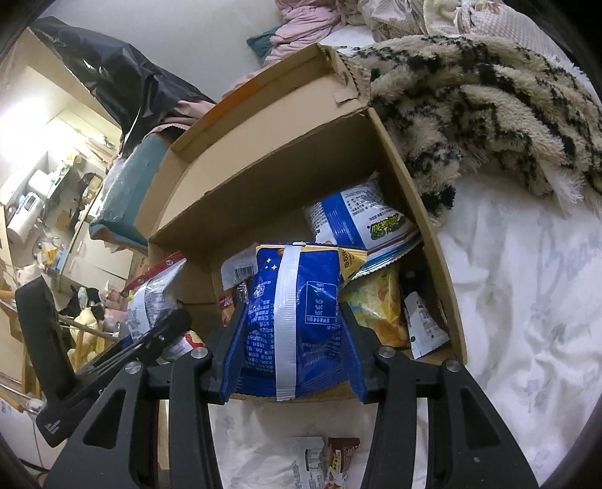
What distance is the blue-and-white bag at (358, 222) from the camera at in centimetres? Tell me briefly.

16cm, roughly.

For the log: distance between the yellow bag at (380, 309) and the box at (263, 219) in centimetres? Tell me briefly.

About 17cm.

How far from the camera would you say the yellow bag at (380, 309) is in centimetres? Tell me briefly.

It's about 17cm away.

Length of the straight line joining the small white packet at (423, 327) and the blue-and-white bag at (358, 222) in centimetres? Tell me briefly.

I'd say 9cm.

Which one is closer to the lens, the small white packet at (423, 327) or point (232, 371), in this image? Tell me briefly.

Point (232, 371) is closest.

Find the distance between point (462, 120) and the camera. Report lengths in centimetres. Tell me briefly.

Close to 16cm.

